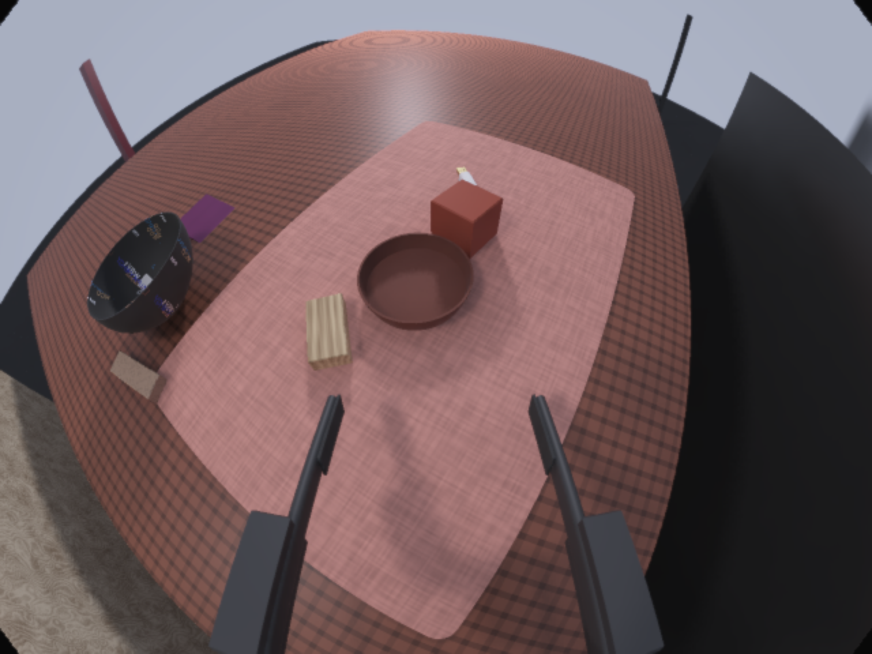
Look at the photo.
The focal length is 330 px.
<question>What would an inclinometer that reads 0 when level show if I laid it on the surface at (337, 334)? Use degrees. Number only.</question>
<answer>2</answer>
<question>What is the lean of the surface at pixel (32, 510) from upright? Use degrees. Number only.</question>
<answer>0</answer>
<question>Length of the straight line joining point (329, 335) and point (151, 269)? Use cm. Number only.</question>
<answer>22</answer>
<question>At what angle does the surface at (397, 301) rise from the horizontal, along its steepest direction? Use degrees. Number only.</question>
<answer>0</answer>
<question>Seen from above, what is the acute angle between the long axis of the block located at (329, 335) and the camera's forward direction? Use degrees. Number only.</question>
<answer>13</answer>
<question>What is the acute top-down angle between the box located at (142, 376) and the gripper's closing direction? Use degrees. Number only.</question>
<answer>15</answer>
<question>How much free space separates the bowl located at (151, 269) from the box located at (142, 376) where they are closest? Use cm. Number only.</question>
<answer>2</answer>
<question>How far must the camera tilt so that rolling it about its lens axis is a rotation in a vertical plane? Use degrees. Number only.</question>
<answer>60</answer>
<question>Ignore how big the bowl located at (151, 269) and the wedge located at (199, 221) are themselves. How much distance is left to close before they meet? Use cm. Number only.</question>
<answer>4</answer>
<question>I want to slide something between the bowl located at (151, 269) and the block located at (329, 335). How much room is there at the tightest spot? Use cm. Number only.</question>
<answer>11</answer>
